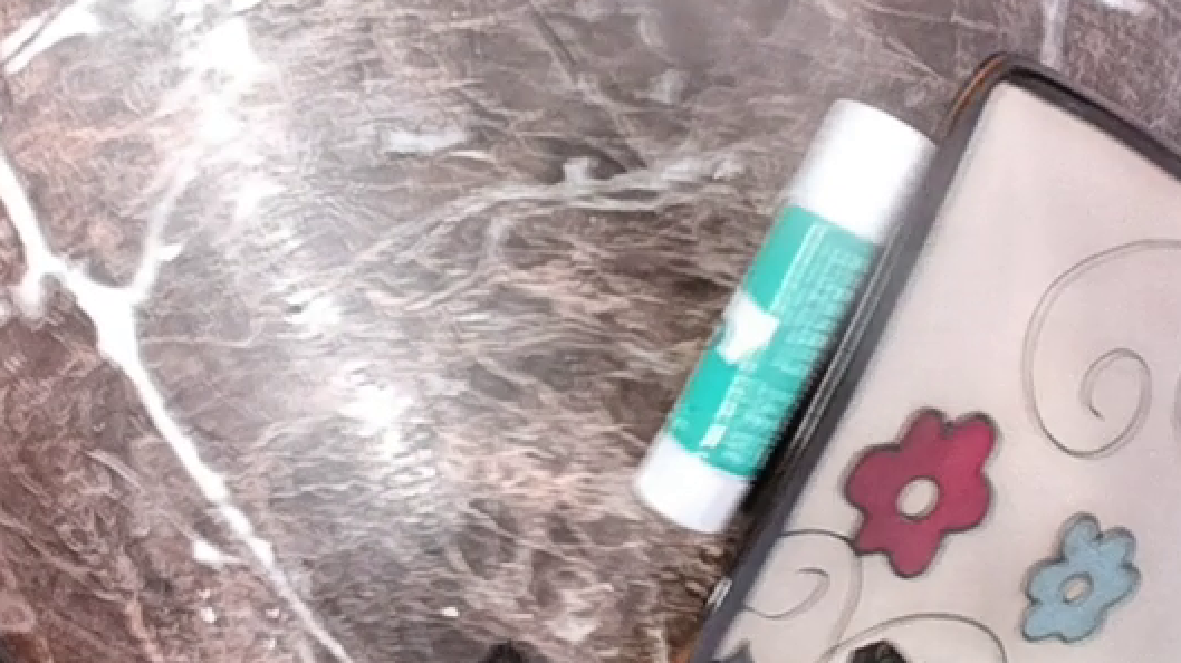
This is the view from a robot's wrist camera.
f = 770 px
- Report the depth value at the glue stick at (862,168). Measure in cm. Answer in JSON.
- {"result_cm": 12.7}
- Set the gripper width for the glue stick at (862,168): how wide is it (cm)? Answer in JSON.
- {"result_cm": 1.9}
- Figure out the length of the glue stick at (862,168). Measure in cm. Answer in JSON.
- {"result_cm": 8.2}
